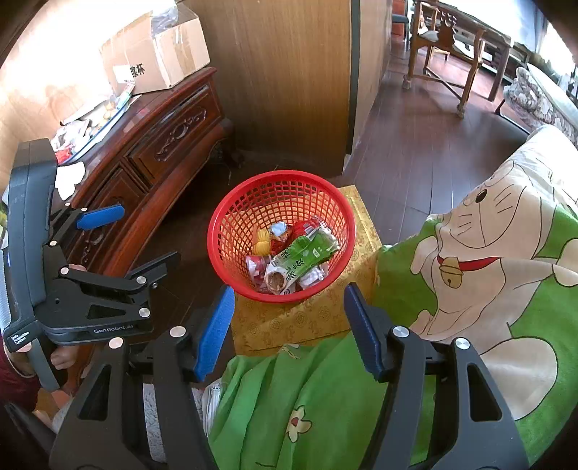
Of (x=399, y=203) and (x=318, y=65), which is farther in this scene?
(x=399, y=203)

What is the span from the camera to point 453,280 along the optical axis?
0.524ft

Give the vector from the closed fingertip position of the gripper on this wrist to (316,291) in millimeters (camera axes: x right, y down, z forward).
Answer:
(30, 35, 129)

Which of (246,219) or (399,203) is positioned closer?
(246,219)

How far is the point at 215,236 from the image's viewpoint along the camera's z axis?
317mm

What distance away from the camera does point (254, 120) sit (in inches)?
28.62

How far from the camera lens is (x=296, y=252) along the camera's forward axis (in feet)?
1.16

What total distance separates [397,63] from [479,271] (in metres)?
2.14

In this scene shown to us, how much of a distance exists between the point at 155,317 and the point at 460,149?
1.49 meters

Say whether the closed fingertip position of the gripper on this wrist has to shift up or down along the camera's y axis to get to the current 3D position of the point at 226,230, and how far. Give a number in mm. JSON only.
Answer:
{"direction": "up", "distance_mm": 38}

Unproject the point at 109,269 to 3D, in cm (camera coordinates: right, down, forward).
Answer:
(-46.2, 9.9, 42.4)

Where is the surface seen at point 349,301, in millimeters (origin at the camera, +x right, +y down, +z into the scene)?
(28, 33, 99)

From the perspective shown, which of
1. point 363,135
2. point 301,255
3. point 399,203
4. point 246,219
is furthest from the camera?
point 363,135

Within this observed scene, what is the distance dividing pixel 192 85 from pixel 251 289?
0.55 metres

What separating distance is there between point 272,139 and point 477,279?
784mm

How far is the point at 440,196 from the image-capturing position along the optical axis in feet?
2.31

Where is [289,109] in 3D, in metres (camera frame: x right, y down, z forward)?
(-0.001, -0.385, 0.633)

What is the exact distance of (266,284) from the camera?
0.35m

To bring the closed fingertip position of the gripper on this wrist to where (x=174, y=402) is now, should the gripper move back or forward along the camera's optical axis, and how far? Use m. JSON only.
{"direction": "back", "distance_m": 0.090}

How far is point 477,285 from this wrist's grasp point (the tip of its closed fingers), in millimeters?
152

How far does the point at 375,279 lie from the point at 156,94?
0.73 m

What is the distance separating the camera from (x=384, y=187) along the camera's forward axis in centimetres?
74.4

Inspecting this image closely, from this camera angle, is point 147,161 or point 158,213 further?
point 158,213

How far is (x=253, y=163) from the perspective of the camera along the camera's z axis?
86.1 centimetres

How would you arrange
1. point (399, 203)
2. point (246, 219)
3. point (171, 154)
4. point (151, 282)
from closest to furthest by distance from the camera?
point (151, 282) < point (246, 219) < point (171, 154) < point (399, 203)

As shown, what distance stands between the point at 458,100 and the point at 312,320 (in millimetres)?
1799

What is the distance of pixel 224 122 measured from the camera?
2.184ft
